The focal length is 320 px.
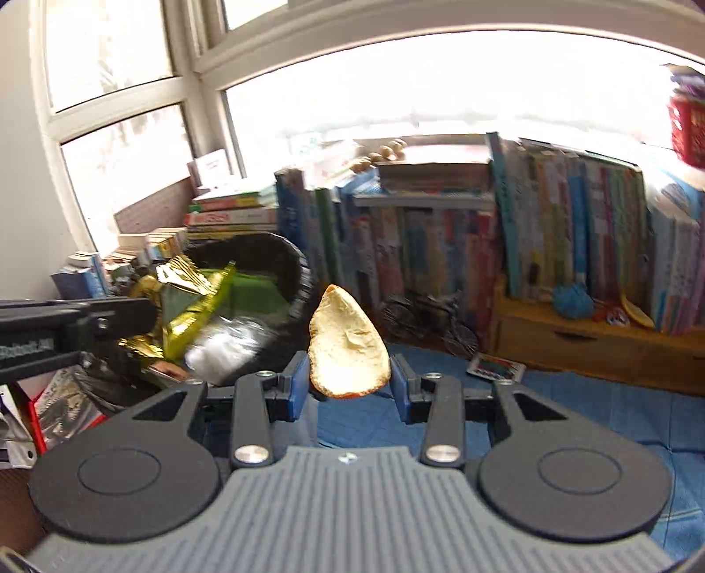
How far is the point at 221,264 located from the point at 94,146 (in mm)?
535

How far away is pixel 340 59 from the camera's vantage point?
0.63 metres

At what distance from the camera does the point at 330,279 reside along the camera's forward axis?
576 mm

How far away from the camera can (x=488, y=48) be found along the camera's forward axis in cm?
46.7

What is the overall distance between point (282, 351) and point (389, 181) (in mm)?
325

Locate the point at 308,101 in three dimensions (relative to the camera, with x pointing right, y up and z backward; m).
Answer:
(-0.099, 0.442, -0.724)

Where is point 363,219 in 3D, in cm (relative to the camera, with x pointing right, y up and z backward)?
(2.3, 9.4, -49.3)

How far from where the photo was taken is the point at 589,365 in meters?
0.37

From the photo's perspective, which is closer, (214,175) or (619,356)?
(619,356)

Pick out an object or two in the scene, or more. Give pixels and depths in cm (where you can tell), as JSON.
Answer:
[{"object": "wooden shelf", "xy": [595, 347], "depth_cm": 36.1}, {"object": "bin", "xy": [265, 251], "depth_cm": 38.4}, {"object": "pale curved peel", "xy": [349, 347]}, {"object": "toy bicycle", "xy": [431, 318], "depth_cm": 50.4}, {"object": "remote", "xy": [495, 369], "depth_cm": 43.9}]

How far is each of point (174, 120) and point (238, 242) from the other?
0.60m

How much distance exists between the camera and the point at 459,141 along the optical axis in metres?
0.53

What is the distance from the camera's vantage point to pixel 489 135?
35.3 cm

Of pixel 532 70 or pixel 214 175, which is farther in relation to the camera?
pixel 214 175

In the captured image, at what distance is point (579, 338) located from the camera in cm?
37.2

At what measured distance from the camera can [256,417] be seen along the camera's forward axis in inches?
2.76

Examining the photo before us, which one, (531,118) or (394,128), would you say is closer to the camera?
(531,118)

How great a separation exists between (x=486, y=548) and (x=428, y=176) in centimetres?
44.8
